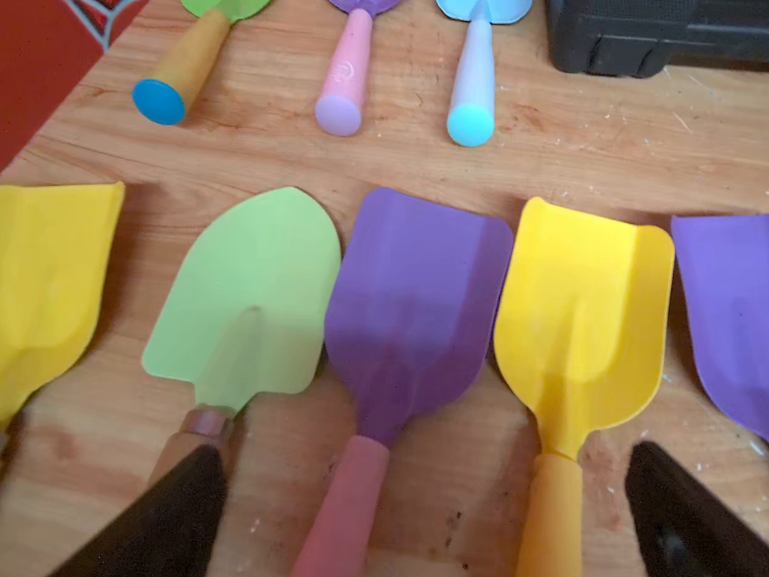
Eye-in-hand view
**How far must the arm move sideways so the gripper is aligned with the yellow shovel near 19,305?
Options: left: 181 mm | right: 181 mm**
left: 181 mm

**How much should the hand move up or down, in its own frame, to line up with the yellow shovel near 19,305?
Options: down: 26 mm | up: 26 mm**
down: 26 mm

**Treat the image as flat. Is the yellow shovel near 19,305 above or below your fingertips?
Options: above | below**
above

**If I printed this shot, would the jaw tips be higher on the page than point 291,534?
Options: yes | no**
yes

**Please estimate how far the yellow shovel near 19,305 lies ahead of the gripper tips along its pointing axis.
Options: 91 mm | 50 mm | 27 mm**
91 mm

